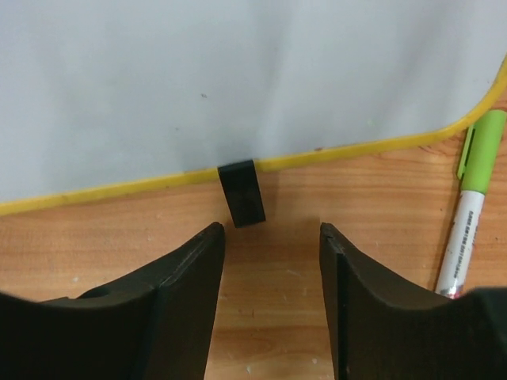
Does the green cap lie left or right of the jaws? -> right
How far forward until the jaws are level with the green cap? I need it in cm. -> 4.2
